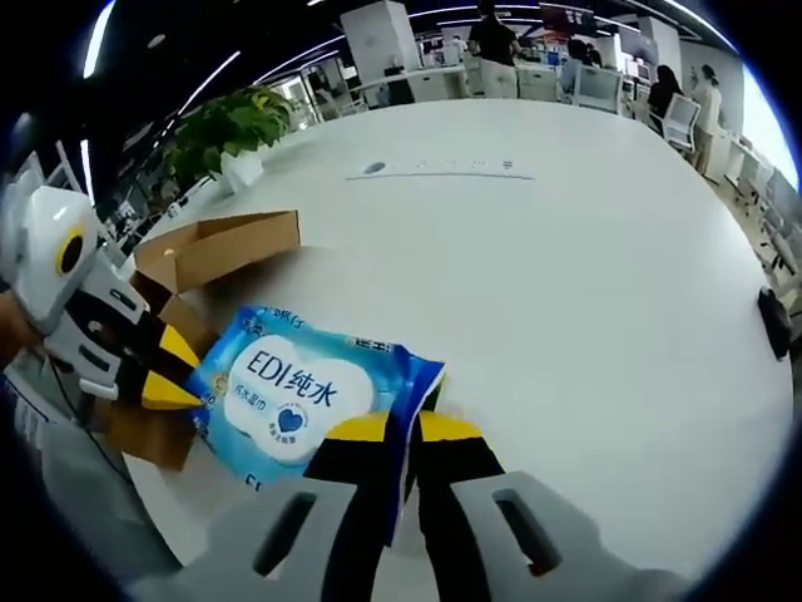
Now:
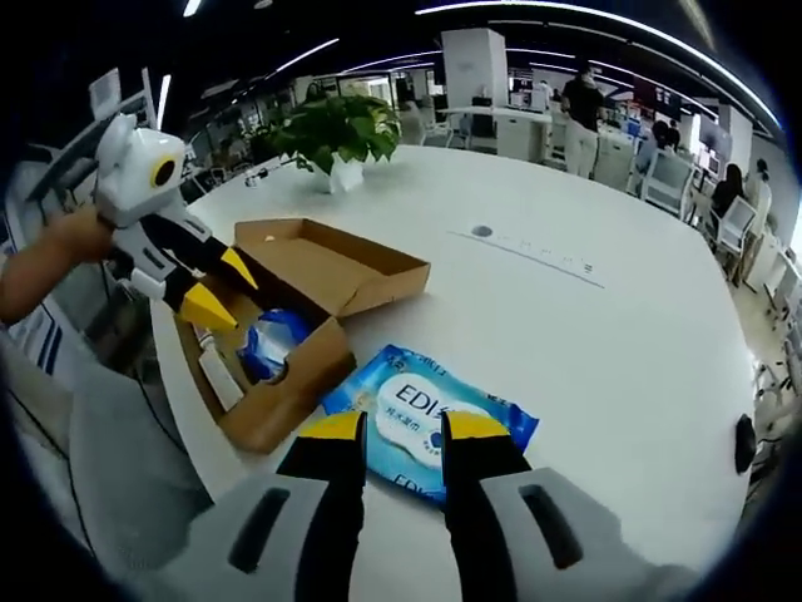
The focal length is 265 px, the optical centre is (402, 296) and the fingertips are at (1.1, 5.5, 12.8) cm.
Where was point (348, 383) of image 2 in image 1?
[204, 365]
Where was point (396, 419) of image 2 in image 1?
[243, 398]
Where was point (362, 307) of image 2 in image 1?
[210, 277]
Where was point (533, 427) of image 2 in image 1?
[433, 374]
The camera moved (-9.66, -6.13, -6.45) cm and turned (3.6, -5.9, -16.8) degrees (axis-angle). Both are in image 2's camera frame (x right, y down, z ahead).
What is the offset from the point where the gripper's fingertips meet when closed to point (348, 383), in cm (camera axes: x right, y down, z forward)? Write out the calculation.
Same point in image 1: (204, 365)
Lens distortion: too large to triangulate
Depth ≈ 23.3 cm
Right of the camera ≈ -5.0 cm
Down from the camera ≈ 8.0 cm
Offset = (right, down, depth) - fingertips = (-5.0, 8.0, 23.3) - (1.1, 5.5, 12.8) = (-6.1, 2.5, 10.5) cm
Would the fingertips close on that exact spot? no
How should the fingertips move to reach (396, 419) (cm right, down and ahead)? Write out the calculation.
Same point in image 1: (243, 398)
Lens distortion: too large to triangulate
Depth ≈ 20.8 cm
Right of the camera ≈ -0.5 cm
Down from the camera ≈ 10.5 cm
Offset = (right, down, depth) - fingertips = (-0.5, 10.5, 20.8) - (1.1, 5.5, 12.8) = (-1.6, 5.0, 8.0) cm
Would the fingertips close on that exact spot? no
